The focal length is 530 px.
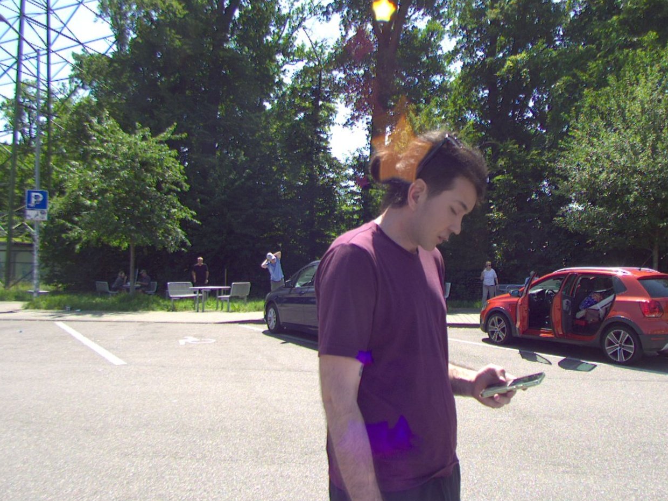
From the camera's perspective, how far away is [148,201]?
60.1ft

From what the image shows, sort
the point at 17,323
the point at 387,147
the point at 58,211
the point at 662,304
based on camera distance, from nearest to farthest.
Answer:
the point at 387,147 < the point at 662,304 < the point at 17,323 < the point at 58,211

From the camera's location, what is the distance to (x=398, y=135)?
1.34m

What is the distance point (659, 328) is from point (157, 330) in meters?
9.77

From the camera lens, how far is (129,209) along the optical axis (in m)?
18.3

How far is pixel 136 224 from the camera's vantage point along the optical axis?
18270mm

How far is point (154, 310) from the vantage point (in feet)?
54.1

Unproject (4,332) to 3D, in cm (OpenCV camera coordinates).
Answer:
(-690, 168, 1156)

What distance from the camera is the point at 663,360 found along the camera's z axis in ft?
26.6

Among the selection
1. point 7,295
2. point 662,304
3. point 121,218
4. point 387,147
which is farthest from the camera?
point 7,295

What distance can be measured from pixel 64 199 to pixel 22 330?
2062cm

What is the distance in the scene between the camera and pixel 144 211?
1847 cm

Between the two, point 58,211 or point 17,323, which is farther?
point 58,211

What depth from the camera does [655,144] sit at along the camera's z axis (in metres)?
16.5

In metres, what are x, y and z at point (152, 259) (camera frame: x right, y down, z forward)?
(-9.98, 0.46, 30.07)

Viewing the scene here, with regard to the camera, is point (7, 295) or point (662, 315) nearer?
point (662, 315)

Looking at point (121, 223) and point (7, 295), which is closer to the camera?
point (121, 223)

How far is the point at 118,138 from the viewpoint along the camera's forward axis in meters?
18.1

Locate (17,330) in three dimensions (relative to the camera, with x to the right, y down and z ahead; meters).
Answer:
(-6.89, 1.69, 11.99)

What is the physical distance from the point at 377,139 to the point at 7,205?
38.1 m

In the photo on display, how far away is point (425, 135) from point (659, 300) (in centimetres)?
798

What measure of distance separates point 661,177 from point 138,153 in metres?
16.8

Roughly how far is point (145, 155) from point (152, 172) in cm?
98
